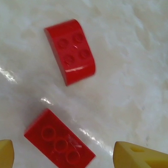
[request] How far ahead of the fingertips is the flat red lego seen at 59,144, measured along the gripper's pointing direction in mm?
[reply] In the pointing direction, the distance still to close between the jaws and the flat red lego seen at 59,144 is 45 millimeters.
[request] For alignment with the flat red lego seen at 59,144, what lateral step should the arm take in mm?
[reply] The TCP must translate sideways to align with the flat red lego seen at 59,144, by 4 millimeters left.
